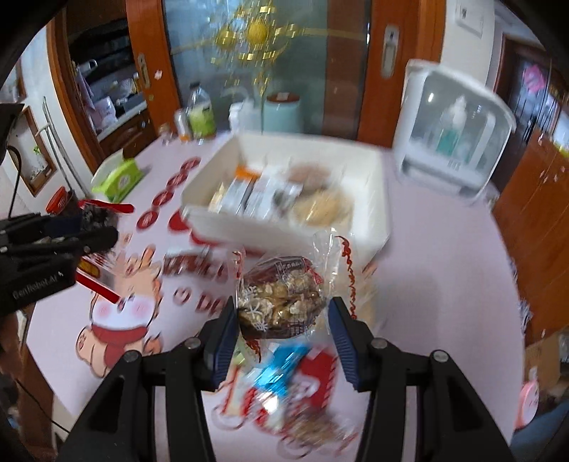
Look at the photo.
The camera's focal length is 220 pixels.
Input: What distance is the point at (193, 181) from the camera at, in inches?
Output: 13.1in
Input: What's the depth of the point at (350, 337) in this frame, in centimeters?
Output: 8.1cm
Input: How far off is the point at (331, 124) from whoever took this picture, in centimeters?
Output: 58.2cm
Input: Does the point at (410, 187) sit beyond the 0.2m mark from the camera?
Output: yep
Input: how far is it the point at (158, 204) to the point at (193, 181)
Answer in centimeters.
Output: 16.7cm
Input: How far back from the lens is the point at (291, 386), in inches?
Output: 8.9in
